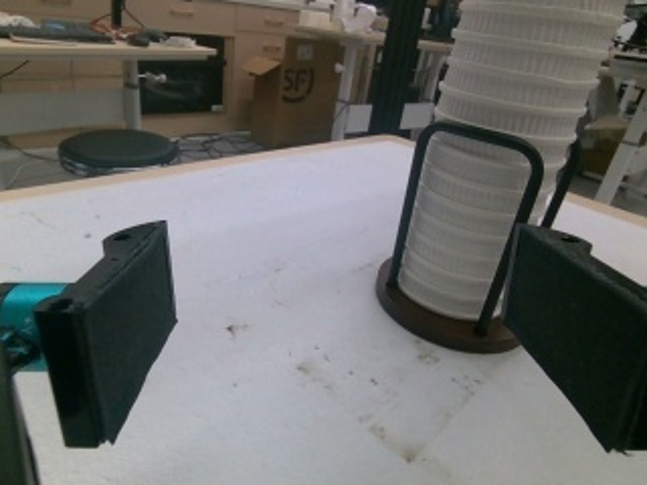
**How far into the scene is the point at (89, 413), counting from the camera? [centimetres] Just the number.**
6.5

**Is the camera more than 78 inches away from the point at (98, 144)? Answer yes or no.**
No.

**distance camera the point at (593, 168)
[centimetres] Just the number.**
306.5

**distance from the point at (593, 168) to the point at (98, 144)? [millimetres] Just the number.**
3106

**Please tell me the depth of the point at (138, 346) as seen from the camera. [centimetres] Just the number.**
7.8

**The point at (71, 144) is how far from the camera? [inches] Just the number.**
44.3

